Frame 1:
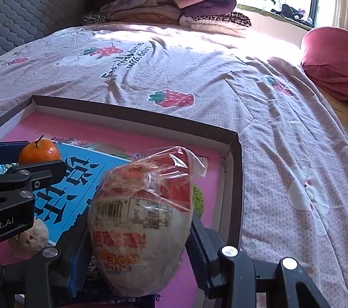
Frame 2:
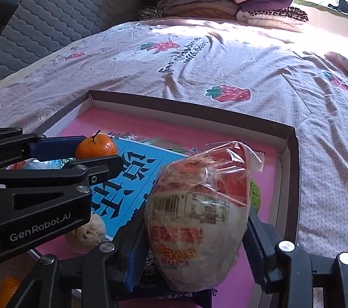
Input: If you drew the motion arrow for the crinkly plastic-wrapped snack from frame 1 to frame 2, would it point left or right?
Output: right
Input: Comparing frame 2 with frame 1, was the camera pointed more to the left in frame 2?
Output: yes
